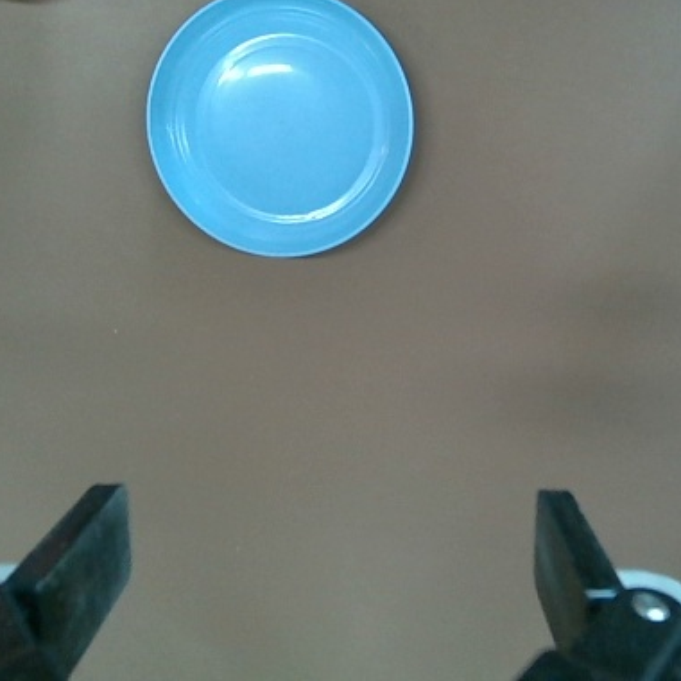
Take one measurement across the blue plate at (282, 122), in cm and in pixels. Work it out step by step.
Physical size ≈ 20.2 cm
Edges: (146, 121), (414, 121)
Size in pixels = 414 − 146 = 268 px
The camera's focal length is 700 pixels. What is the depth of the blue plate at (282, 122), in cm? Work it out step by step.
Depth = focal length × physical size ÷ size in pixels = 700 × 20.2 ÷ 268 = 52.8 cm
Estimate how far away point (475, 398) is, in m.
0.576
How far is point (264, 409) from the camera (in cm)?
58.2
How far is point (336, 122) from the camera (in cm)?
53.3
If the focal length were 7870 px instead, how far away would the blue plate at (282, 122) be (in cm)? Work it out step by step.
Depth = focal length × physical size ÷ size in pixels = 7870 × 20.2 ÷ 268 = 593.2 cm
